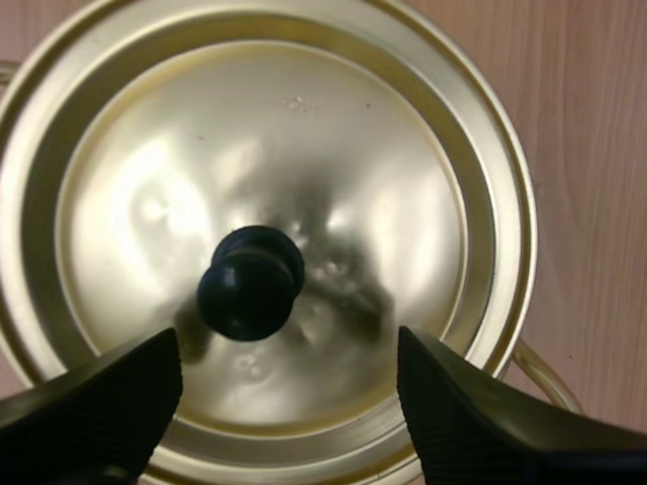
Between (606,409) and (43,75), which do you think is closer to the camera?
(43,75)

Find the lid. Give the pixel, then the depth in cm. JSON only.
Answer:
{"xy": [302, 132], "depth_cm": 14.2}

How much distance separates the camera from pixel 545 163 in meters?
0.195

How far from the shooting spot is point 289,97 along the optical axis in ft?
0.462

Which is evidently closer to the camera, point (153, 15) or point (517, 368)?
point (153, 15)

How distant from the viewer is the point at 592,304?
0.205m

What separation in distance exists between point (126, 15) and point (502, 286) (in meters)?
0.156

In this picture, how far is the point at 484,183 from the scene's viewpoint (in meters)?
0.137

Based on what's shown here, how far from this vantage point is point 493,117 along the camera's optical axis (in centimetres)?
13.3

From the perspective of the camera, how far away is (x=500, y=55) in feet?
0.618

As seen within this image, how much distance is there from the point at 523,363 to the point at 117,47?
0.750ft

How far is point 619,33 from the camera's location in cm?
18.7

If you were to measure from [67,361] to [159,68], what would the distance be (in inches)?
4.24

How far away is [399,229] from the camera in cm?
14.6

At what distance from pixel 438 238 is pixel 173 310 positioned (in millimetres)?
102

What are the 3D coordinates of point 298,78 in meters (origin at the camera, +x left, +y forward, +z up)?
(0.011, 0.140, 0.058)

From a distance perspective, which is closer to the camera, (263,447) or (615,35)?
(263,447)

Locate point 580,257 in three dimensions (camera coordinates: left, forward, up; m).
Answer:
(-0.129, 0.202, -0.008)
